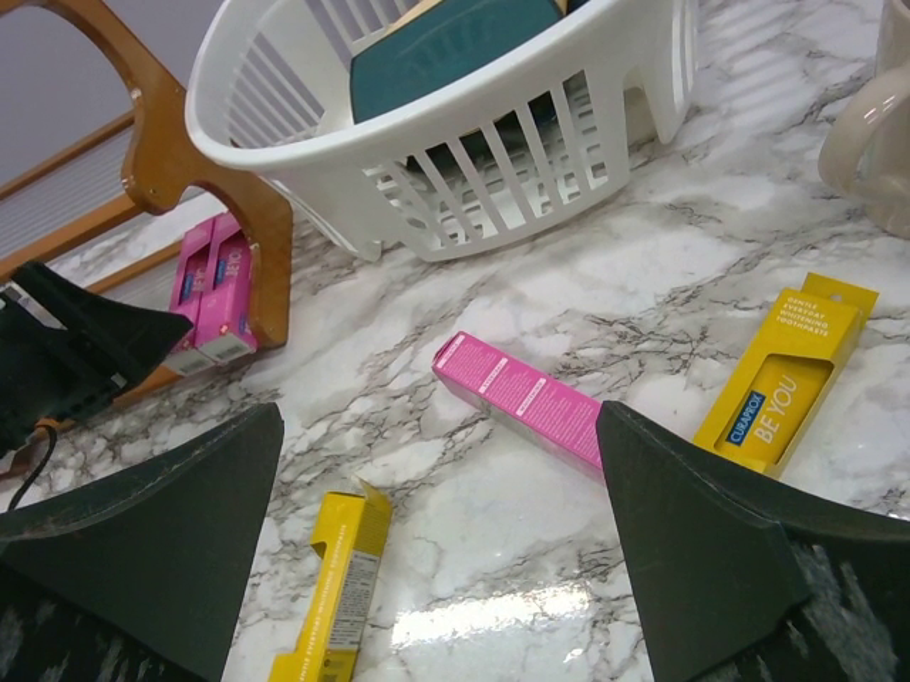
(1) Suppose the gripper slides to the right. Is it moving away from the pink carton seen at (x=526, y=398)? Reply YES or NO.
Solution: NO
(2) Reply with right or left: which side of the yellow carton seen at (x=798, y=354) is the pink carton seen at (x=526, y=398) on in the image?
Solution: left
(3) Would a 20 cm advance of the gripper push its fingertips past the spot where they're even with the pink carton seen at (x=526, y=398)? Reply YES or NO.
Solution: YES
